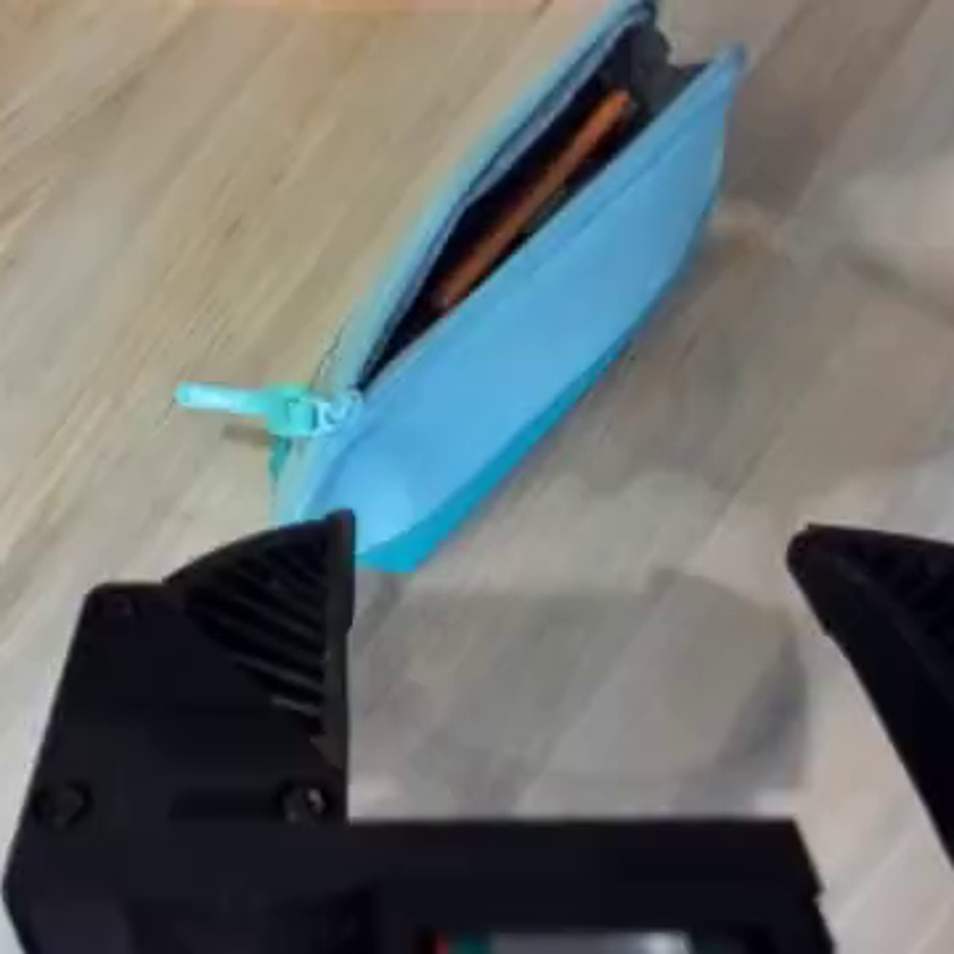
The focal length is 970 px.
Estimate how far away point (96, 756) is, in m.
0.114
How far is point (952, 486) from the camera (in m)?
0.372
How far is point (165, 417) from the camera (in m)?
0.415
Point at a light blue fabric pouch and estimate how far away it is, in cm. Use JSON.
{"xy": [430, 401], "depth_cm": 32.4}
